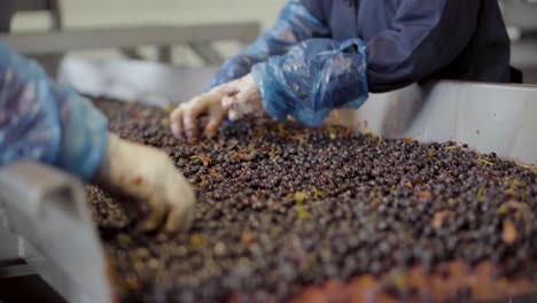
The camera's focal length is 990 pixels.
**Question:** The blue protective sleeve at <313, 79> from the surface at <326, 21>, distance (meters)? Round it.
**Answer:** As the crow flies, the blue protective sleeve at <313, 79> to the surface at <326, 21> is 0.4 m.

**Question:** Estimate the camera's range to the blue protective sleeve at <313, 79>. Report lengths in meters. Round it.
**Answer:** In this image, the depth of the blue protective sleeve at <313, 79> is roughly 2.2 m.

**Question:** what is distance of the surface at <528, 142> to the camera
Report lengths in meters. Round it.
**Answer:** The z-distance from the camera to the surface at <528, 142> is 1.9 m.

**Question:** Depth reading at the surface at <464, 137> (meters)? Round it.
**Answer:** The distance between the camera and the surface at <464, 137> comes out to 2.1 m.

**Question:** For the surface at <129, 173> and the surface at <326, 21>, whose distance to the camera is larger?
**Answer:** Measured from the camera, the farther of the surface at <129, 173> and the surface at <326, 21> is the surface at <326, 21>.

